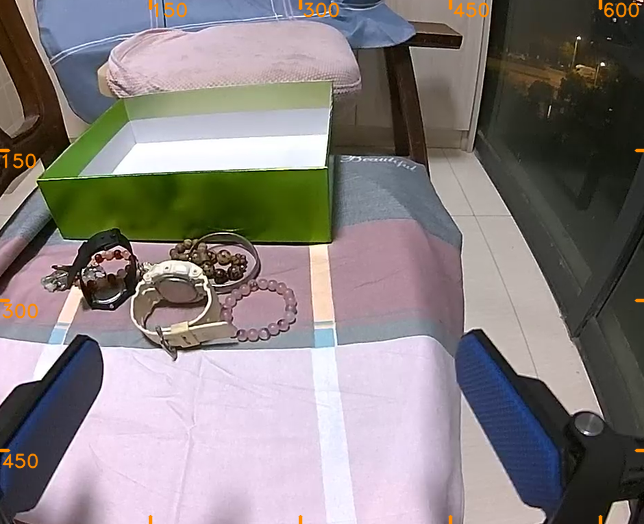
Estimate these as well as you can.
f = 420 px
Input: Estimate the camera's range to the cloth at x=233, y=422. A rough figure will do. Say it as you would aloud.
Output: Two hundred thirty-nine millimetres.
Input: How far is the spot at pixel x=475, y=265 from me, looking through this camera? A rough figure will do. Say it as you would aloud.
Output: Nine hundred fifty millimetres.
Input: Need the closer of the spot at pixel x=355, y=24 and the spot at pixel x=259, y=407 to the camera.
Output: The spot at pixel x=259, y=407.
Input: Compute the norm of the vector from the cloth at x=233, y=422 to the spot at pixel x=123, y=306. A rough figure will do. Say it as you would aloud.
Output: One hundred thirty-eight millimetres.
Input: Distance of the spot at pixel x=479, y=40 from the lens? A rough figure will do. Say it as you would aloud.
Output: One thousand sixty-eight millimetres.
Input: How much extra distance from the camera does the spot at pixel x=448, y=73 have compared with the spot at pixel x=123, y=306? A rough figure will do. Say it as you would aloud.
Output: Eight hundred thirty-six millimetres.
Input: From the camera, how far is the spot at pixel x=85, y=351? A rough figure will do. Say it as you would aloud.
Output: Ninety-four millimetres.
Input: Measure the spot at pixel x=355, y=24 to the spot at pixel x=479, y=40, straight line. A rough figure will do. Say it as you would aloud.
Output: Four hundred sixty-one millimetres.
